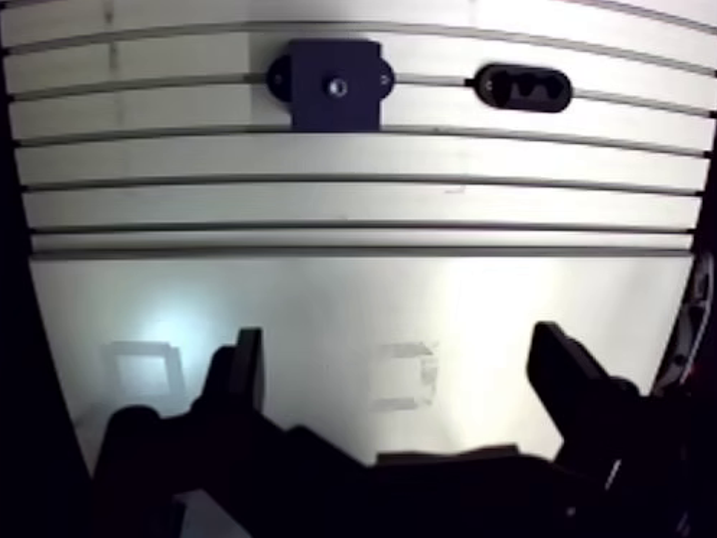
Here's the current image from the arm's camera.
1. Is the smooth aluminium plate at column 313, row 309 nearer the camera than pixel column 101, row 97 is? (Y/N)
N.
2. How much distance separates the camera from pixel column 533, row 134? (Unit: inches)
About 21.5 inches.
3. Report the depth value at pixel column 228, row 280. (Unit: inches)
About 22.4 inches.
